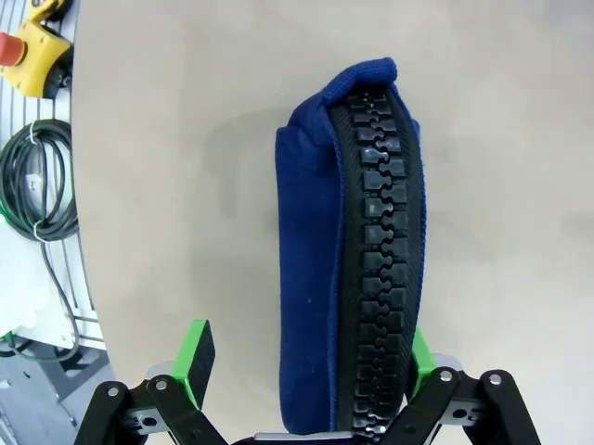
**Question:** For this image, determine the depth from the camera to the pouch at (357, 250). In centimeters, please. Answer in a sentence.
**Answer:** From where the picture was taken, the pouch at (357, 250) is about 10.4cm away.

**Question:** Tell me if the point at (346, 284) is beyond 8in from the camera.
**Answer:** no

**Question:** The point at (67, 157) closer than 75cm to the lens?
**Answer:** yes

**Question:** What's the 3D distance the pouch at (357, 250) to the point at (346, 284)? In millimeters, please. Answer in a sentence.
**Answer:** distance from the pouch at (357, 250) to the point at (346, 284) is roughly 12mm

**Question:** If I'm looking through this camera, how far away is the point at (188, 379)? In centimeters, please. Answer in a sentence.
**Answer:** The point at (188, 379) is at a depth of 10.6cm.

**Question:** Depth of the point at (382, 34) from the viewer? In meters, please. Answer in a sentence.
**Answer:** The camera sees the point at (382, 34) at a depth of 0.165m.

